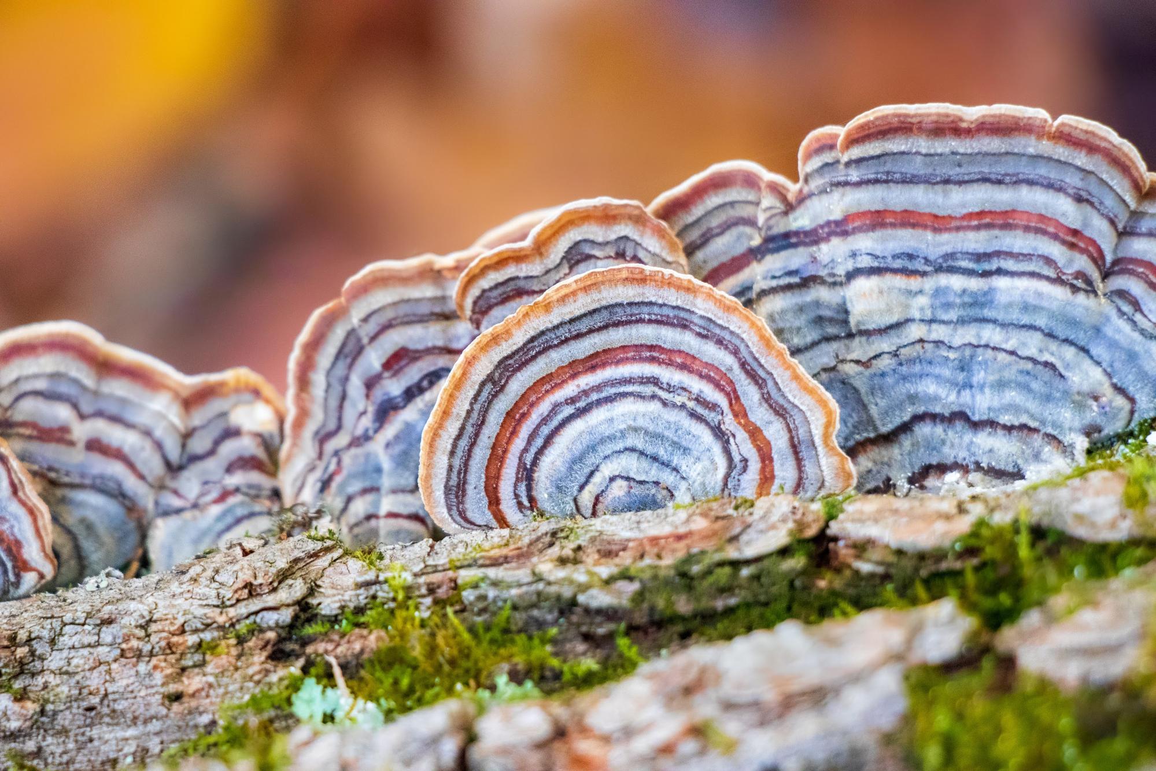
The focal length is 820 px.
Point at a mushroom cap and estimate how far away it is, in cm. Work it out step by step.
Position in the image: (625, 407)
Edge pixels: (428, 424), (823, 393)
Apparent size = sqrt((823 - 428)^2 + (424 - 393)^2) = 396 px
True size ≈ 3.6 cm
Distance from the camera = focal length * true size / apparent size = 820 * 3.6 / 396 = 7.5 cm
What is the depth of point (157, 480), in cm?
10.0
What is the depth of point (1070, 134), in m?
0.076
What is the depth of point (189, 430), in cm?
10.2
